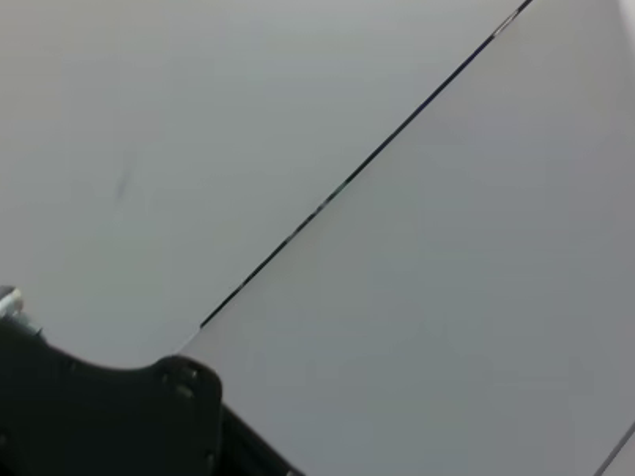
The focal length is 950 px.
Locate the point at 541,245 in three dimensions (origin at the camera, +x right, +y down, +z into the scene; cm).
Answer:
(19.2, 0.7, 83.0)

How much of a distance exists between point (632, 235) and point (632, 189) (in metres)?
0.06

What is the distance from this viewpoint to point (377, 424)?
2.485 feet

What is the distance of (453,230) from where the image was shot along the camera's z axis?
2.902ft

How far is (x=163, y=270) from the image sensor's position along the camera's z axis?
87.9 centimetres

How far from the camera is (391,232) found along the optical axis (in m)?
0.92

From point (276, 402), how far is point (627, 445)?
0.29 metres

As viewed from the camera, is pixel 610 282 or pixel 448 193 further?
pixel 448 193

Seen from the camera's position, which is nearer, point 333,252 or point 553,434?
point 553,434

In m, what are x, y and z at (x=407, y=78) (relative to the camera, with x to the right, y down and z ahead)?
(0.094, -0.168, 1.022)

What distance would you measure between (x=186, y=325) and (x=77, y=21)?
0.29 metres

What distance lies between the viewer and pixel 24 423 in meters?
0.19

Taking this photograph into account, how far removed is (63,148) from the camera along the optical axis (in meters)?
0.80

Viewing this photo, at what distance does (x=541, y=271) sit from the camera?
2.650 feet

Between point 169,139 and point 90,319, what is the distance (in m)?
0.18

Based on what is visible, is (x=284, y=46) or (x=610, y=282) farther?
(x=284, y=46)

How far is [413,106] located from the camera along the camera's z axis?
3.420 feet

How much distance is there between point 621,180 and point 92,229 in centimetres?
46.4

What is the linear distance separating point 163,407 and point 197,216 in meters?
0.69

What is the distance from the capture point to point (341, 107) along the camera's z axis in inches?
38.38

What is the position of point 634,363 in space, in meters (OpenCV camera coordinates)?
(0.232, 0.092, 0.709)
